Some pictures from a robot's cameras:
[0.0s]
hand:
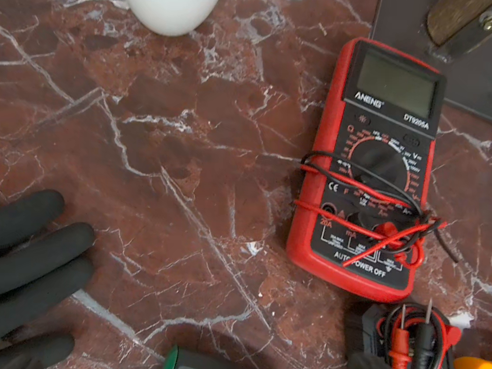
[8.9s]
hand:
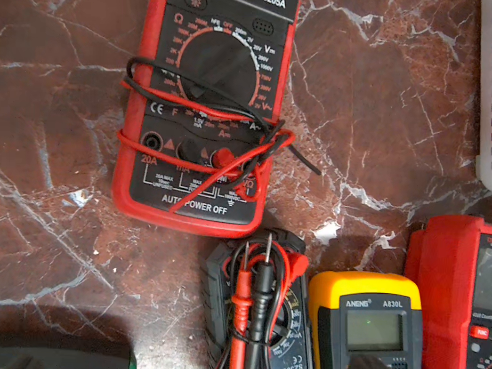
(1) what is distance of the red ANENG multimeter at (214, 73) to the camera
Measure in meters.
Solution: 0.170
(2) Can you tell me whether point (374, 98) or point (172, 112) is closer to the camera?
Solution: point (172, 112)
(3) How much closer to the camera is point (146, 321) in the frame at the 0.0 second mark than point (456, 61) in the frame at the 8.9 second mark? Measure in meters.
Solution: 0.078
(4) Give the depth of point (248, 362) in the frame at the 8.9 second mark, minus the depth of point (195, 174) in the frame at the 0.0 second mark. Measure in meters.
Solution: -0.077
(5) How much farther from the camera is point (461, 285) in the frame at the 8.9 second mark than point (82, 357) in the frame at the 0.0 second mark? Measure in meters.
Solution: 0.030
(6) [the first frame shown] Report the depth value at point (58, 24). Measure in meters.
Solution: 0.247
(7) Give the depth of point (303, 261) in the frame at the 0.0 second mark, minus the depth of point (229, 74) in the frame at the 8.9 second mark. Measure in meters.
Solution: 0.048
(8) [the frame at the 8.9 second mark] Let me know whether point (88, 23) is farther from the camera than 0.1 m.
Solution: yes
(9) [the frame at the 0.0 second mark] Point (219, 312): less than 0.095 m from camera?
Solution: no
